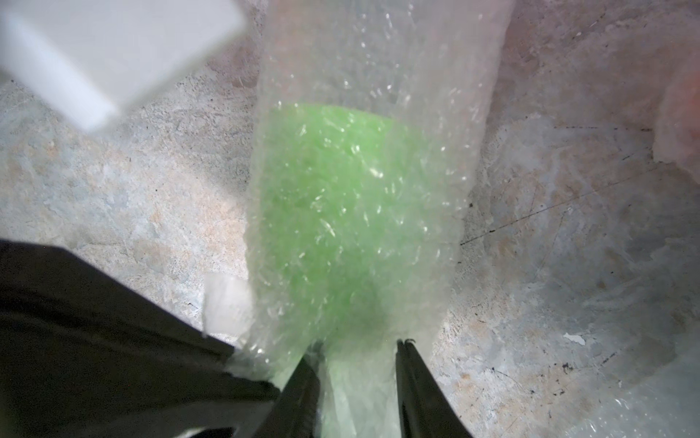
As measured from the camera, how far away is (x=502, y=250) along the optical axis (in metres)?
0.148

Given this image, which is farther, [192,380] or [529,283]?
[529,283]

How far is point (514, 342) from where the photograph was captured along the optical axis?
146 mm

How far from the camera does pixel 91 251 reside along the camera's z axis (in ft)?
0.630

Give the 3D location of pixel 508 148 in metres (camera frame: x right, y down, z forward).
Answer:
(0.093, -0.039, 0.148)

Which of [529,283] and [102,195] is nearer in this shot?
[529,283]

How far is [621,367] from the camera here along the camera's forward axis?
13.7cm

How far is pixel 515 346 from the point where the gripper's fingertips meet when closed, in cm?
11.0

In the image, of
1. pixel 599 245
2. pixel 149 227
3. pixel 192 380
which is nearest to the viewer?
pixel 192 380

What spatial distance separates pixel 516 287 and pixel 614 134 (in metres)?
0.098

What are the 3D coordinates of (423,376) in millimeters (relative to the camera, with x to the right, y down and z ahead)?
(21, 45, 75)

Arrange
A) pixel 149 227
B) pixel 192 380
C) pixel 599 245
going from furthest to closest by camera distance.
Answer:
1. pixel 149 227
2. pixel 599 245
3. pixel 192 380

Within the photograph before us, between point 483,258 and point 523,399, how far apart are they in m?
0.080

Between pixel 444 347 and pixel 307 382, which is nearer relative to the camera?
pixel 307 382

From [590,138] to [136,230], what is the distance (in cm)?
31.0

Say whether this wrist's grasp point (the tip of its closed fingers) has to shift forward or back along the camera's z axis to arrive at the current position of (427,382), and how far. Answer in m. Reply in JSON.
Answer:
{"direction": "back", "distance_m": 0.023}

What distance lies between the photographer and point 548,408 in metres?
0.143

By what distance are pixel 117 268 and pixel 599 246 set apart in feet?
1.073

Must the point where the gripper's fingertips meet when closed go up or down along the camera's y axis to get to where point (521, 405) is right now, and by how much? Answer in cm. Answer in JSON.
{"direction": "down", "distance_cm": 5.3}

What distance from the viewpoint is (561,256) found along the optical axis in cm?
14.3

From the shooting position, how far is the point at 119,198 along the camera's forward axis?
0.188m

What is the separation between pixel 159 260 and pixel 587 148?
0.291 metres

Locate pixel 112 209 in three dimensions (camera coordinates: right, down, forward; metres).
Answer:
(-0.187, -0.006, 0.189)

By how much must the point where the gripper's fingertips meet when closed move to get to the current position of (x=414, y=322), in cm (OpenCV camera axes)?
(3.6, 0.9, 5.4)

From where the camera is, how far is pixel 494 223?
0.149 meters

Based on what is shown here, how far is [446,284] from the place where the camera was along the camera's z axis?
15.1cm

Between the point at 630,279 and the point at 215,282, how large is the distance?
25.6cm
